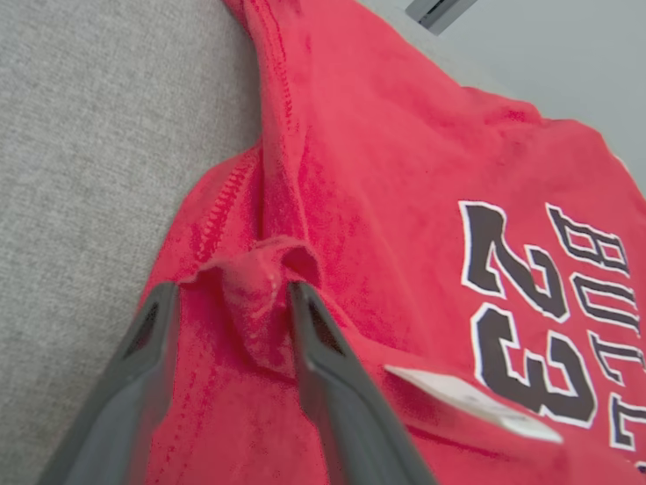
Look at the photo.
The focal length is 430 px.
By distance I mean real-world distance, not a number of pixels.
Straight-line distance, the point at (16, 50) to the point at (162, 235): 73mm.
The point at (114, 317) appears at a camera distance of 105mm.
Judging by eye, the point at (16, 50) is 117mm from the camera.
